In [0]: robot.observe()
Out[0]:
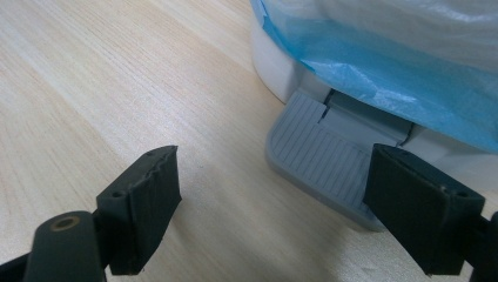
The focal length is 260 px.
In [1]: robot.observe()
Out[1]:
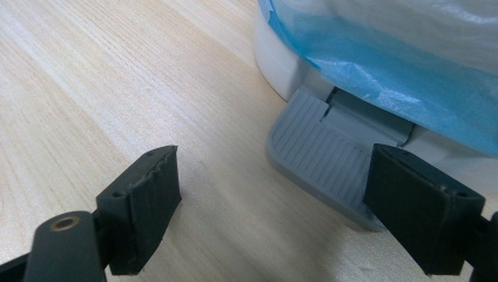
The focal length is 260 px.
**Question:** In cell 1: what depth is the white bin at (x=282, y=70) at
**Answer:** The camera is 4.7 inches from the white bin at (x=282, y=70).

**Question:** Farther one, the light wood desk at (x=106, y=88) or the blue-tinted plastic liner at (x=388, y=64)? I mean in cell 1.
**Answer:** Farther: the light wood desk

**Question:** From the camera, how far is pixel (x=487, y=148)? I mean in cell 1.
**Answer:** About 3.3 inches from the camera.

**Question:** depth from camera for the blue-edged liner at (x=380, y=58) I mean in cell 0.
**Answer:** Approximately 3.3 inches.

